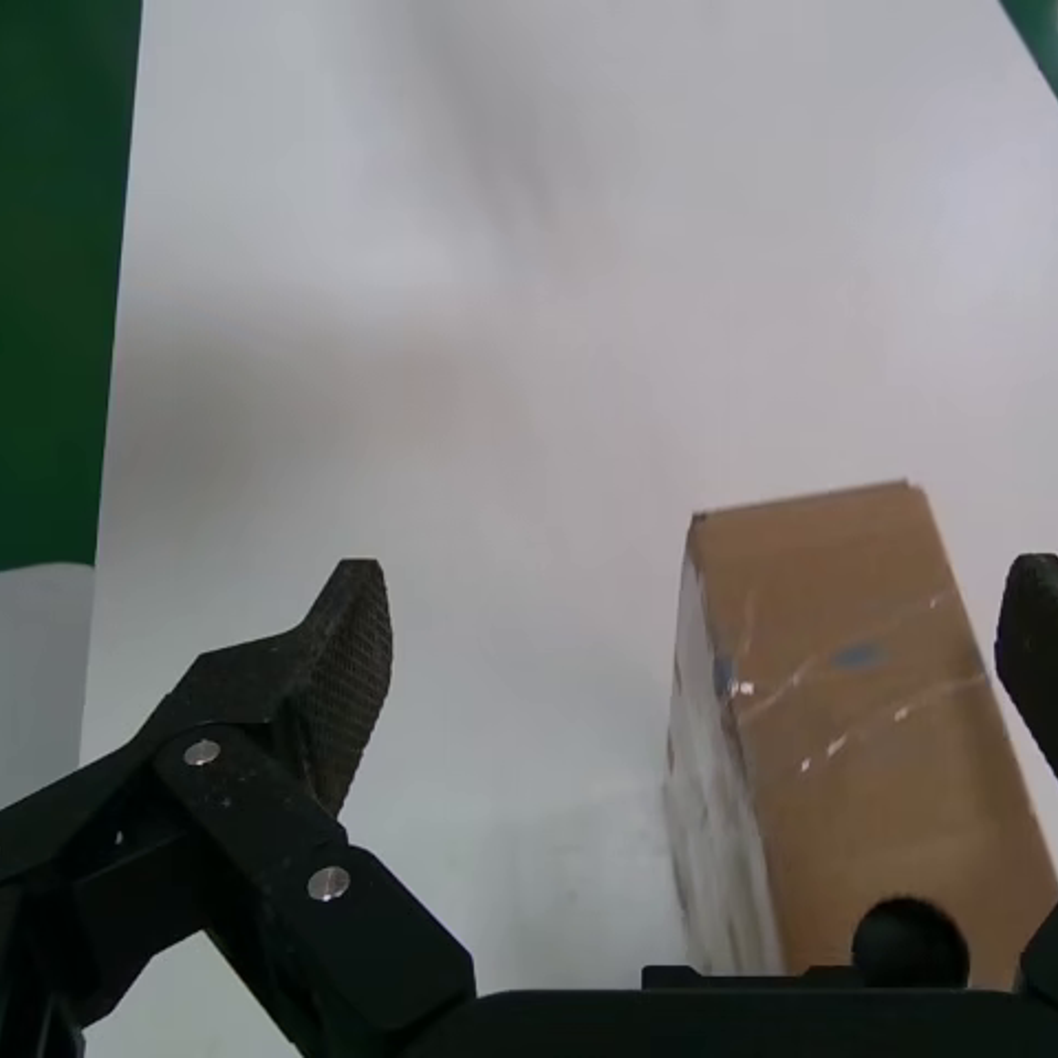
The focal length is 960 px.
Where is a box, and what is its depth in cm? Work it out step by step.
Position in the image: (843, 776)
Edges: (804, 499), (871, 906)
Apparent span = sqrt((871 - 804)^2 + (906 - 499)^2) = 412 px
Real span ≈ 7.6 cm
Distance = focal length * real span / apparent span = 960 * 7.6 / 412 = 17.7 cm
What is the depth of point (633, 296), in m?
0.50
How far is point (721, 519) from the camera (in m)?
0.19
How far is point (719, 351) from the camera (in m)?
0.48
